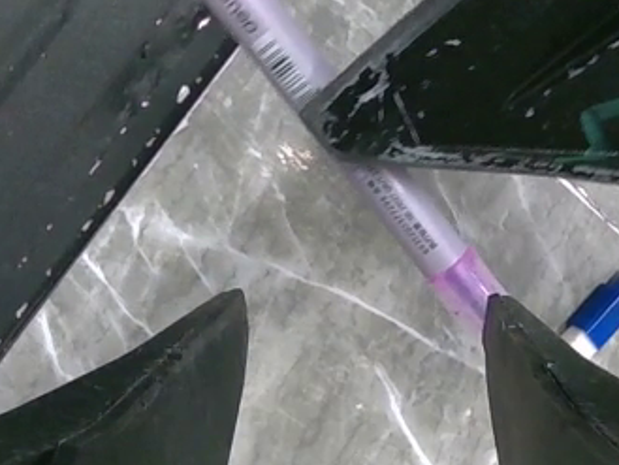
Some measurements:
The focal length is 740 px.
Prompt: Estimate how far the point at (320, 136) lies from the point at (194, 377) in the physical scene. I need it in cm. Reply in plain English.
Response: The Euclidean distance from the point at (194, 377) to the point at (320, 136) measures 5.0 cm.

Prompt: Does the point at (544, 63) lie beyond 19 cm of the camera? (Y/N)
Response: N.

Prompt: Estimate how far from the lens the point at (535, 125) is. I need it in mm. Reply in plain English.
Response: Relative to the camera, the point at (535, 125) sits at a depth of 126 mm.

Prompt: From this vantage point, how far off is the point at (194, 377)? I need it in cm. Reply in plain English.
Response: Looking through the camera, the point at (194, 377) is about 11.5 cm away.

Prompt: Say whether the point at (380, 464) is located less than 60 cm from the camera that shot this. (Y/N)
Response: Y.

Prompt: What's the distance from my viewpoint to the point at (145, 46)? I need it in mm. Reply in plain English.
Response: The point at (145, 46) is at a depth of 226 mm.

